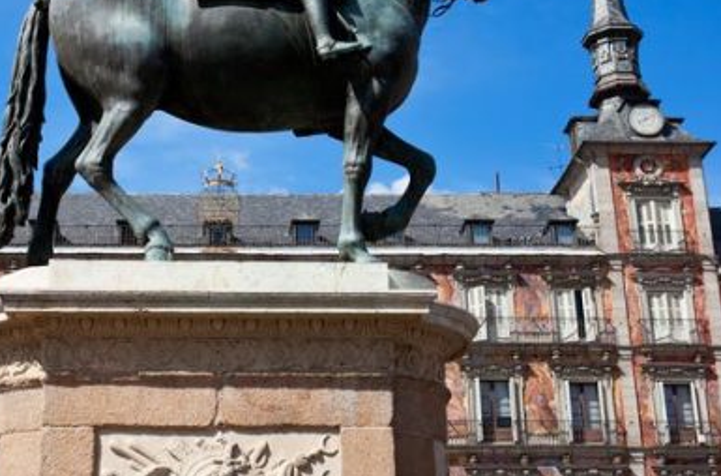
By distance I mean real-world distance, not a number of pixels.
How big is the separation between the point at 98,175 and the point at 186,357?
1180mm

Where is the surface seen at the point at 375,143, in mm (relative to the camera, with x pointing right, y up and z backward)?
(87, 559, -6939)

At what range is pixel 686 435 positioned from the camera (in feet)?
146

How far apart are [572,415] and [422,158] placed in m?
38.8

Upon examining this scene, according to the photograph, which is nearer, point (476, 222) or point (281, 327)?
point (281, 327)

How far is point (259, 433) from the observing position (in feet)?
19.4

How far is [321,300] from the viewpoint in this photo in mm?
5949

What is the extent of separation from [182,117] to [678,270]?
4181 cm

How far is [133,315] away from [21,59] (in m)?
2.04

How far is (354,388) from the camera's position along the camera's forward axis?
19.8 feet

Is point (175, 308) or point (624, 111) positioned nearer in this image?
point (175, 308)

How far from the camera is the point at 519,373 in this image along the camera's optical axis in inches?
1771

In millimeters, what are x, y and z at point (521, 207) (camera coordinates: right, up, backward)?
(6922, 1365, -51658)

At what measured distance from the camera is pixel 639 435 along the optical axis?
1748 inches

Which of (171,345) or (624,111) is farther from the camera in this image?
(624,111)

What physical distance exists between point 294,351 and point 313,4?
75.6 inches

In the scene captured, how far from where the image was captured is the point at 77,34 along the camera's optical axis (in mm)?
6553

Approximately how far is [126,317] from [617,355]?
41.0 m

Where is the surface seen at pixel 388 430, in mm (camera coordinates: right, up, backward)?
(135, -955, -5962)

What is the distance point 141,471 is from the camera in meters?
5.78

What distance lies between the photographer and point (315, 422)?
593 centimetres
